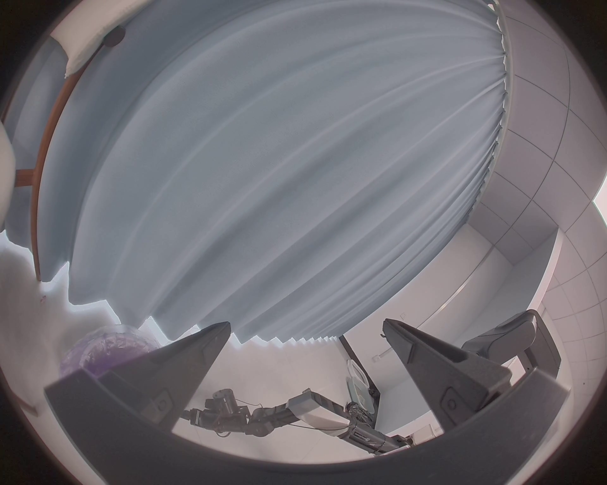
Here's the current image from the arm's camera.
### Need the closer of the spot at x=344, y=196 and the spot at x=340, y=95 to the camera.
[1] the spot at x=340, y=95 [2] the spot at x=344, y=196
1

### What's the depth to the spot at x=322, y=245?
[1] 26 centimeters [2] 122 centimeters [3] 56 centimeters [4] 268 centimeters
3

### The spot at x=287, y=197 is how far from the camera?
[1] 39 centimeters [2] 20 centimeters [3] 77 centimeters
1

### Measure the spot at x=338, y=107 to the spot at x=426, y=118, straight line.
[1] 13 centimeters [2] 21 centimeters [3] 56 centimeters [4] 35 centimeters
4

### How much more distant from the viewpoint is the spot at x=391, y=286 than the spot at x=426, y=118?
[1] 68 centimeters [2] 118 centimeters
2

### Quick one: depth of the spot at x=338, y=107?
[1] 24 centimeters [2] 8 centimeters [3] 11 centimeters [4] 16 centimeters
1

